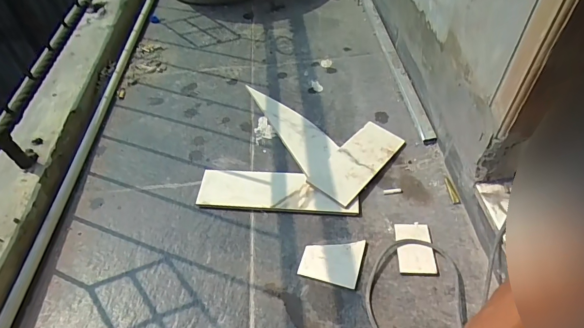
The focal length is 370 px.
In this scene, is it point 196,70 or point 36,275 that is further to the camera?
point 196,70

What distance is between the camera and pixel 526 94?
1.601 feet

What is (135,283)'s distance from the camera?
0.619 meters

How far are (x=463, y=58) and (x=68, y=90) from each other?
88.8 cm

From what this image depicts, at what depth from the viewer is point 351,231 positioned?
65.2 cm

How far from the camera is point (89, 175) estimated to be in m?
0.773

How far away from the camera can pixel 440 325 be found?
543mm

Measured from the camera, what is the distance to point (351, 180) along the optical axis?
2.293ft

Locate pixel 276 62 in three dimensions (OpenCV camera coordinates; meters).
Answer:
(-0.043, -0.276, 1.011)

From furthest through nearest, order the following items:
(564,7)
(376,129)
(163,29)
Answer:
(163,29) > (376,129) > (564,7)

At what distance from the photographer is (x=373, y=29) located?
3.346 feet

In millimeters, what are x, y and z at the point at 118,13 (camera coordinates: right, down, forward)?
(-552, -481, 1187)

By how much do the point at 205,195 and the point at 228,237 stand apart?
10.3 centimetres

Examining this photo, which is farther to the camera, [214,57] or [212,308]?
[214,57]

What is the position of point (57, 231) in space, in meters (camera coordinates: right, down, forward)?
(-0.433, 0.126, 0.688)

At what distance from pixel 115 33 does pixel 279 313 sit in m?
0.949

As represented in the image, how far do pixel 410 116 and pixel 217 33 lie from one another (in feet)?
2.176

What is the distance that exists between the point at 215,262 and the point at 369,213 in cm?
28.1

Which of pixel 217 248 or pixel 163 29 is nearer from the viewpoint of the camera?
pixel 217 248

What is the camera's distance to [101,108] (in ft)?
2.988

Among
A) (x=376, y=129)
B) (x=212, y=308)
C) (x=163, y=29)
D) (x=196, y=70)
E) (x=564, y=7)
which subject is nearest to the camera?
(x=564, y=7)

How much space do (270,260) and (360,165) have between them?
0.252 meters

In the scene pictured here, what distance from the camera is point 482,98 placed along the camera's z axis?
57.2cm
